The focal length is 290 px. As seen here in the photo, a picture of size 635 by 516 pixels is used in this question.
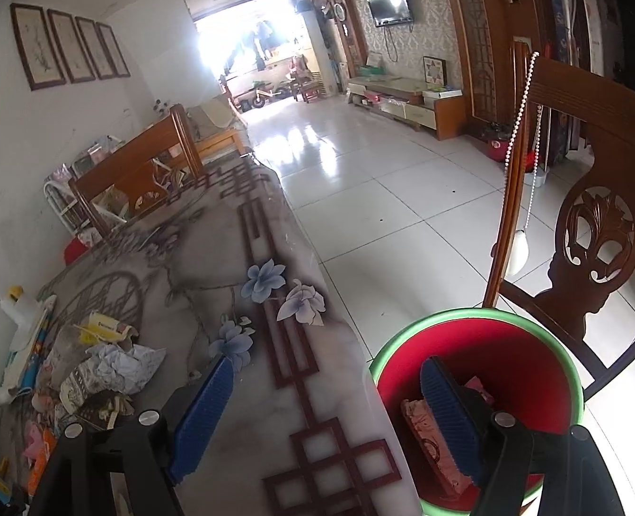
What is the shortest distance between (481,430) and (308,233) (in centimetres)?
163.9

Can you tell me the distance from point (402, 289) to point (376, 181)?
3.194 feet

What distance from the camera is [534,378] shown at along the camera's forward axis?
262mm

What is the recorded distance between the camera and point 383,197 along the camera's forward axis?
1.752 m

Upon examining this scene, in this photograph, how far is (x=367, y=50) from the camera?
3.105m

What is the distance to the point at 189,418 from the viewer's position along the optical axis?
0.229 ft

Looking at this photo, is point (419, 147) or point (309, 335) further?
point (419, 147)

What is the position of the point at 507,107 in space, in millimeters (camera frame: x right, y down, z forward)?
(1394, -1172, 1620)

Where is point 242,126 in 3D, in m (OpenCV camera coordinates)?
(-0.984, -1.749, 3.495)

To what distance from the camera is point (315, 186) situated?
6.868 feet

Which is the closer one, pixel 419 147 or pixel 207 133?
pixel 419 147

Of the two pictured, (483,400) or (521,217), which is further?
(521,217)

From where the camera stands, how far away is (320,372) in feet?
0.756

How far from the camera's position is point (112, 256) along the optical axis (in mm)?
564

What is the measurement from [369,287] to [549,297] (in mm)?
879

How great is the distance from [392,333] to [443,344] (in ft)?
2.504

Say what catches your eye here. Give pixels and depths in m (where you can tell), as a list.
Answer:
- table (256, 298): 0.319 m
- carved wooden chair (601, 231)
- pink box (426, 440): 0.322 m

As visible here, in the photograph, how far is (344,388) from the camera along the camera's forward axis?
0.708 ft
